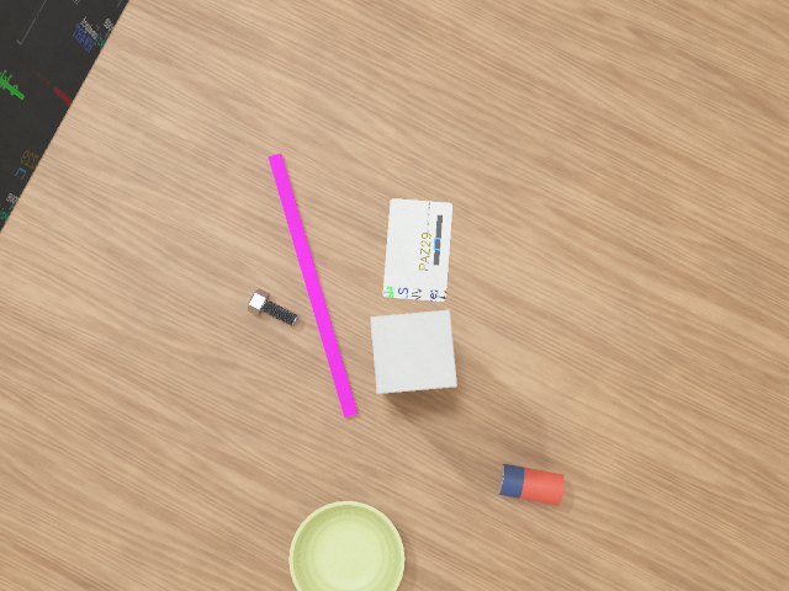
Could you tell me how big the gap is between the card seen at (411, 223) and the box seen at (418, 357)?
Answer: ~2.0 cm
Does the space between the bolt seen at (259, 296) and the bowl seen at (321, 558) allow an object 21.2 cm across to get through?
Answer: No
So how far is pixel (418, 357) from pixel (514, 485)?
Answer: ~20.2 cm
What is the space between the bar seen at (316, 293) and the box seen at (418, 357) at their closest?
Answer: ~2.3 cm
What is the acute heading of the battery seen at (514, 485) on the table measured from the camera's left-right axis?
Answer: ~10°
